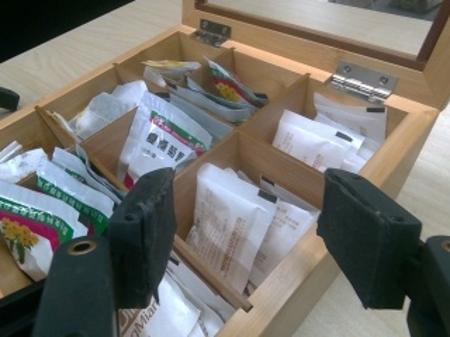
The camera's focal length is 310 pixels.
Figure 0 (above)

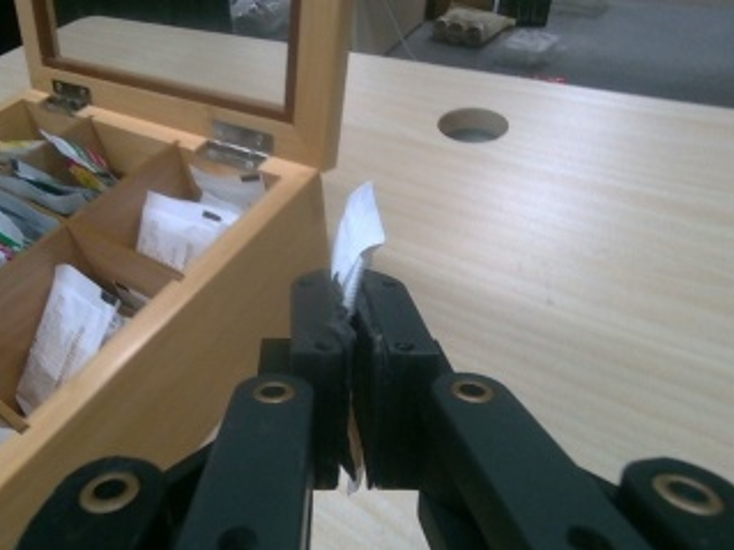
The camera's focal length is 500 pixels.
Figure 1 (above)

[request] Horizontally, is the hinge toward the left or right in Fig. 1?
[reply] left
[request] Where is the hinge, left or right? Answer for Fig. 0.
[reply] right
